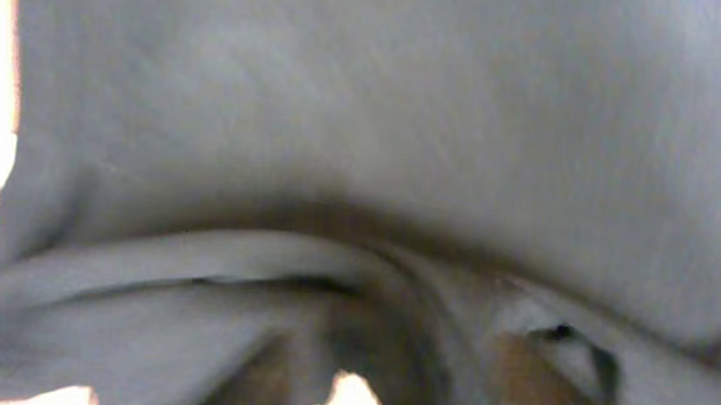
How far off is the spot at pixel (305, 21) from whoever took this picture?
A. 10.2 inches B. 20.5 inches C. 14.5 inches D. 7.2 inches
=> D
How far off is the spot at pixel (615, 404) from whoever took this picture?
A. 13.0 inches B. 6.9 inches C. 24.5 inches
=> B
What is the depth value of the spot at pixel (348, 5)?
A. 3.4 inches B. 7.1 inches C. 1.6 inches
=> B
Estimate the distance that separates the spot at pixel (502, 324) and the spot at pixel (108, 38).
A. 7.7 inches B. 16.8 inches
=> A
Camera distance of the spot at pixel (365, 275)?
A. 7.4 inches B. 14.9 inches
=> A
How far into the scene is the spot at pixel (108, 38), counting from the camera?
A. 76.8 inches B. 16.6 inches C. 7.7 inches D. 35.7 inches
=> C
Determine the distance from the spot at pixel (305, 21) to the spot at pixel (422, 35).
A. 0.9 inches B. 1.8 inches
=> B
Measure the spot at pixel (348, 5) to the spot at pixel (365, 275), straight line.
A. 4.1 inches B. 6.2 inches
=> A
